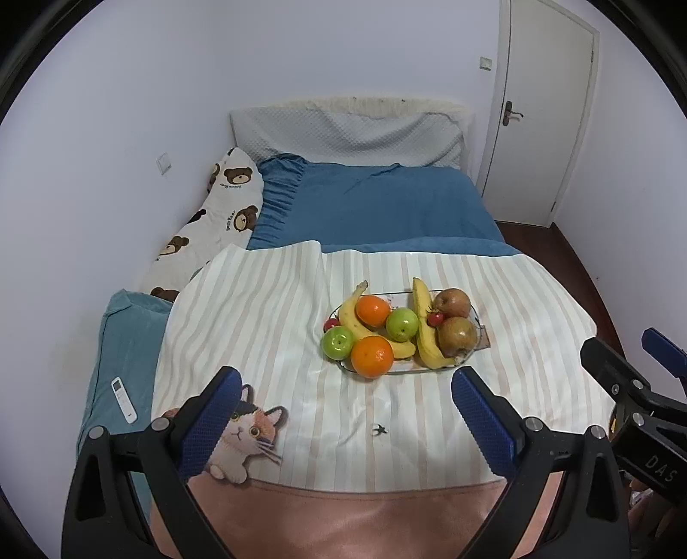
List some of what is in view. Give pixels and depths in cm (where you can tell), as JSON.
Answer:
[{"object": "bed", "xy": [377, 207], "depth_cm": 124.0}, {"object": "fruit plate", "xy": [474, 315]}]

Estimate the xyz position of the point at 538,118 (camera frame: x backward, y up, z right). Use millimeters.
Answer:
(-1167, 1225, 1365)

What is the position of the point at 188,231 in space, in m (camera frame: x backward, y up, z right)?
(-1.033, 0.276, -0.720)

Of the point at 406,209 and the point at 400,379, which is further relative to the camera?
the point at 406,209

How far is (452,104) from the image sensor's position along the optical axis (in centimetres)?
122.5

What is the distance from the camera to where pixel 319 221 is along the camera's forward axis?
1196 mm

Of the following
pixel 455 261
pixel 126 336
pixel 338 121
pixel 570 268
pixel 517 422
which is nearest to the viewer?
pixel 517 422

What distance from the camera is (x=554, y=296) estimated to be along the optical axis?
41.5cm

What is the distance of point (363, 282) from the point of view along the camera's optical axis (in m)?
0.489

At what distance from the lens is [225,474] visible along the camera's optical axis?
0.295 metres

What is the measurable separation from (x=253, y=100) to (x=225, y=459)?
1.813m

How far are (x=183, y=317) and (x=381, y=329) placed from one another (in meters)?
0.413

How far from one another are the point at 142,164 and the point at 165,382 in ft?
3.002

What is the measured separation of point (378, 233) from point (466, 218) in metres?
0.451

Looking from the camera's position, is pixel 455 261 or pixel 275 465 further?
pixel 455 261

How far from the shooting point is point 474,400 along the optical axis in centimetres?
8.8

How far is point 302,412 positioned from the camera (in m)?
0.366

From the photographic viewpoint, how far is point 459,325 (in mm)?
380
